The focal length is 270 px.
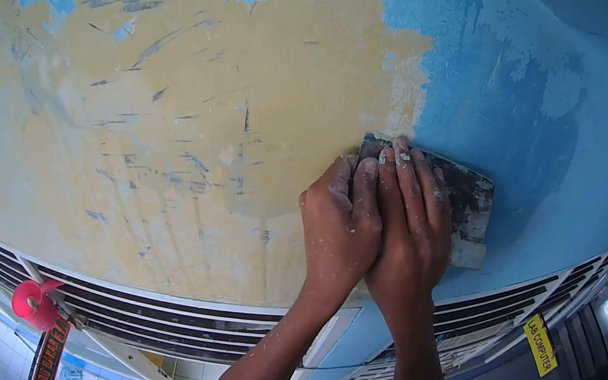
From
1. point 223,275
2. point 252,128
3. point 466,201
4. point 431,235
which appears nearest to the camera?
point 431,235

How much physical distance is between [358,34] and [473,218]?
24.2cm

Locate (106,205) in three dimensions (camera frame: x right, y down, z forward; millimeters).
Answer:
(-263, 23, 289)

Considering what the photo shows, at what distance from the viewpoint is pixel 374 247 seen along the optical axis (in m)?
0.213

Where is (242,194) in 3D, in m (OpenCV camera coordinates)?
(-0.067, 0.005, 0.289)

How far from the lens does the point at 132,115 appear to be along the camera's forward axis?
0.219 m

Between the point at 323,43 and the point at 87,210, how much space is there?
369 millimetres

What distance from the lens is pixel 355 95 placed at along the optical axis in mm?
229

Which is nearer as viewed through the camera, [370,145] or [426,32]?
[426,32]

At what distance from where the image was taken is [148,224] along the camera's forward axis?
1.023 feet

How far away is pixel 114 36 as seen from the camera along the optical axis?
0.552 feet

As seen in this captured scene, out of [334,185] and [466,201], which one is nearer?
[334,185]

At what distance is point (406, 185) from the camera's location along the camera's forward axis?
0.233 m

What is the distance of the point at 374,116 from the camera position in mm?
243

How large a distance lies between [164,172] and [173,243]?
121 mm

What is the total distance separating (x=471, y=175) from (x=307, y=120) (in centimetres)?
20.6

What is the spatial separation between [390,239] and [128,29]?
29.7 cm

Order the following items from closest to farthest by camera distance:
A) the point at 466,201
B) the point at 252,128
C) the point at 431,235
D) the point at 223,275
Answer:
the point at 431,235 → the point at 252,128 → the point at 466,201 → the point at 223,275

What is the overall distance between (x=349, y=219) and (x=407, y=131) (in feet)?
0.375

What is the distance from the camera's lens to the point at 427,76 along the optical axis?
0.219m

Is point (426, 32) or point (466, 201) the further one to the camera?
point (466, 201)

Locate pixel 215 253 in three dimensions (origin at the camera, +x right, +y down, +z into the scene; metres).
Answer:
(-0.121, 0.088, 0.350)

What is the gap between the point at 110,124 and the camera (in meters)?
0.221
